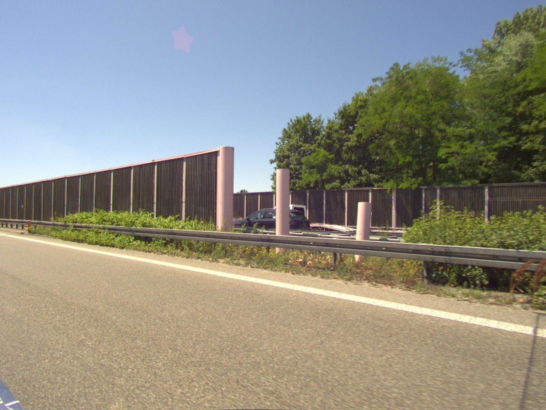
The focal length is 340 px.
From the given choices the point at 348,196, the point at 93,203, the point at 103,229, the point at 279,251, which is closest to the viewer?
the point at 279,251

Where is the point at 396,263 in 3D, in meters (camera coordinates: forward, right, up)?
(8.02, 2.83, -1.30)

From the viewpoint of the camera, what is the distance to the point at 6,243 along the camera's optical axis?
47.0 ft

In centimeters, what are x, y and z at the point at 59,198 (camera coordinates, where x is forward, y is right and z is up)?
(2119, -1375, 39)

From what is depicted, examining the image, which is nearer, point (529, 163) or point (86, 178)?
point (86, 178)

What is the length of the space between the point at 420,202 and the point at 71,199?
24.4 m

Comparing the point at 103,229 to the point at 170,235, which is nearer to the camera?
the point at 170,235

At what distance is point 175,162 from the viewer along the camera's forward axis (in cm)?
1359

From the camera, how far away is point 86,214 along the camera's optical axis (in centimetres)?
1601

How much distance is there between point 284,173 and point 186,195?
477 centimetres

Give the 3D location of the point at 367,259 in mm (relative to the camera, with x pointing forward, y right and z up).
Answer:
(7984, 2172, -1217)

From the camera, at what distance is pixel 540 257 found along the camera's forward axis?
17.9ft

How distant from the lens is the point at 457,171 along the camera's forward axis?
2725 cm

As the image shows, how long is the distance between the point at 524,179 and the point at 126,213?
2569 centimetres

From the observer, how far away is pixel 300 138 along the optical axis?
34539mm

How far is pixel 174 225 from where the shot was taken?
11.9 m

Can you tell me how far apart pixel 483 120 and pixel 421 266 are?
23.5 meters

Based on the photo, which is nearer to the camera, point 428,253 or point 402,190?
point 428,253

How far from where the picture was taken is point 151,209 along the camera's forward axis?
14517 mm

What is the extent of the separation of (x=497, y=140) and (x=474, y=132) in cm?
148

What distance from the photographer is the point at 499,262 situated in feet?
18.8

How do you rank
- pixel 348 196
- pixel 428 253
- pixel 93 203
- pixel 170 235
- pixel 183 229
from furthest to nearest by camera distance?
pixel 348 196 > pixel 93 203 > pixel 183 229 > pixel 170 235 > pixel 428 253

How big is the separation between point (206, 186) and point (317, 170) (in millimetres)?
20116
